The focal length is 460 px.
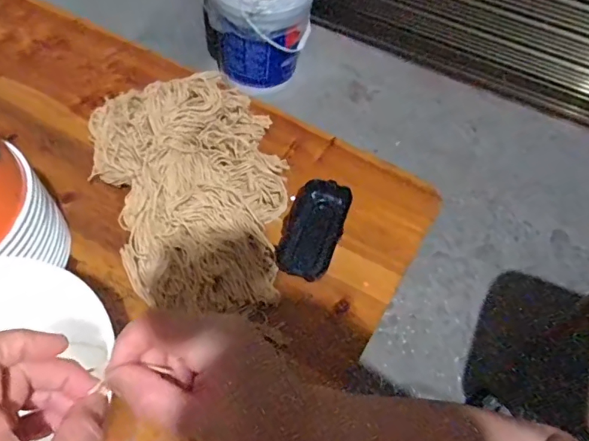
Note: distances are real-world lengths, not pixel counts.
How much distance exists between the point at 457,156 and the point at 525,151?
0.672 feet

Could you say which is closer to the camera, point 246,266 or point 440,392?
point 246,266

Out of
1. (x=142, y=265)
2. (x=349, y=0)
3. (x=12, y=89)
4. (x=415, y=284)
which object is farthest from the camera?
(x=349, y=0)

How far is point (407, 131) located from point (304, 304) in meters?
1.234

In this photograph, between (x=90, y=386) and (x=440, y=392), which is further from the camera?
(x=440, y=392)

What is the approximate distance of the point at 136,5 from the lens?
1319 millimetres

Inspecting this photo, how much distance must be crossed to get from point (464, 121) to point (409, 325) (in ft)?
2.289

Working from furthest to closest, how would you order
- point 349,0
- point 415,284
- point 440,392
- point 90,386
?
point 349,0
point 415,284
point 440,392
point 90,386

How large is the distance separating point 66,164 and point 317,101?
116.3 centimetres

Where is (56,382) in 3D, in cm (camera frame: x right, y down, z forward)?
(-12.5, 8.5, 24.2)

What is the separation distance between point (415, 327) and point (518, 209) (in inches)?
20.03

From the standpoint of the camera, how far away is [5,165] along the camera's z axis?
1.182ft

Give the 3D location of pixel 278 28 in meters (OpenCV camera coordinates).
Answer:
(-0.046, -0.563, 1.345)

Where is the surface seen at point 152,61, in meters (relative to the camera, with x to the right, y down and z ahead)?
(-0.187, -0.210, 0.604)

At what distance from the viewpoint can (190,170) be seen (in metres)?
0.454

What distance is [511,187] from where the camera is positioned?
134.5 centimetres

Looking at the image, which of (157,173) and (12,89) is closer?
(157,173)

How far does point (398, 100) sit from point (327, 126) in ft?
0.829

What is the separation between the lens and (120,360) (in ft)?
0.834

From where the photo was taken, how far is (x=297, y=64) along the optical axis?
152.4 centimetres

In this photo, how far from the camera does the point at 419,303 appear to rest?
1.177 meters

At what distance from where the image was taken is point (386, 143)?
1578mm

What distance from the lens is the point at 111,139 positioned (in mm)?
479
